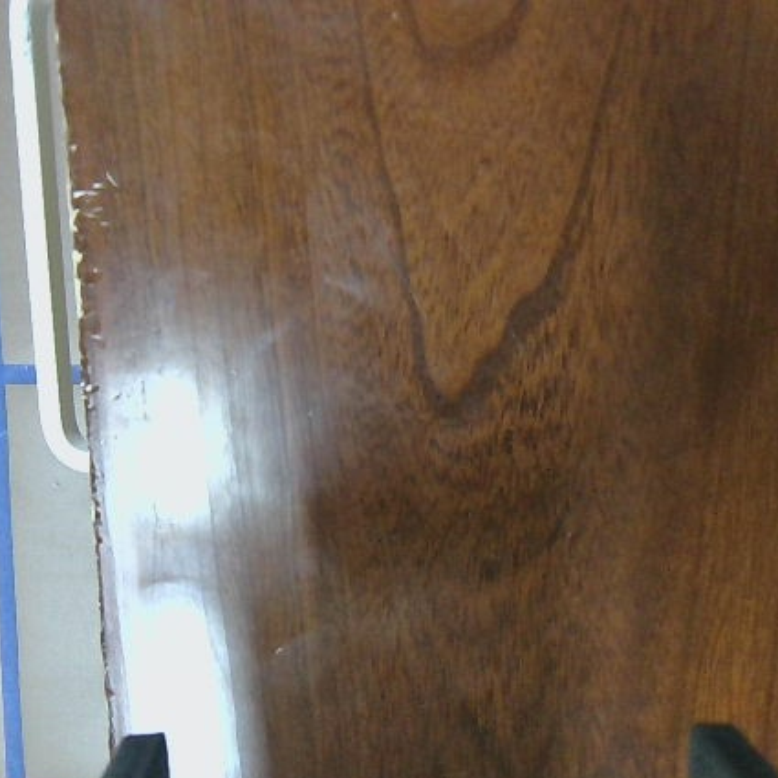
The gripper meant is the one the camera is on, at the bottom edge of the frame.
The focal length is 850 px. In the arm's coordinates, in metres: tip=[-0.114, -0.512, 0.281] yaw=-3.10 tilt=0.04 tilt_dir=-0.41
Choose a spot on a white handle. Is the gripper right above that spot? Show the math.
White handle: pixel (35, 205)
Spot straight below the gripper: (412, 621)
Offset right in the image ≈ -0.122 m
Offset up in the image ≈ 0.126 m
Image right, in the arm's axes = (cos(yaw), sin(yaw)) = (cos(-3.10), sin(-3.10)) = (-0.999, -0.042)
Image up, in the arm's axes = (-sin(yaw), cos(yaw)) = (0.042, -0.999)
Move = offset right · image right + offset up · image up = -0.122 · (-0.999, -0.042) + 0.126 · (0.042, -0.999) = (0.127, -0.121) m
New position = tip + move = (-0.114, -0.512) + (0.127, -0.121) = (0.013, -0.633) m
Length of the move = √(0.127² + (-0.121)²) = 0.175 m
Lined up (within 0.02 m)? 0.175 ≥ 0.02, so no
